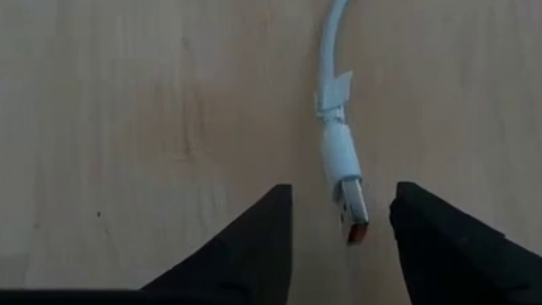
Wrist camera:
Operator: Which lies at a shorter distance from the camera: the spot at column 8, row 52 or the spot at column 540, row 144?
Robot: The spot at column 540, row 144.
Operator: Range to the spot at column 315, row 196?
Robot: 12.0 cm.
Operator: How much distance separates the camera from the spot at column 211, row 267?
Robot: 6.6 cm.
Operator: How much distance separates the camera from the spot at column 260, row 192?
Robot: 12.1 cm.
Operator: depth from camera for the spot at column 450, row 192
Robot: 11.7 cm.
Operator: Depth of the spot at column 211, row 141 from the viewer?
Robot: 12.7 cm.
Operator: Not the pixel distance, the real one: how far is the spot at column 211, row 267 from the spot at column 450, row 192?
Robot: 7.8 cm.
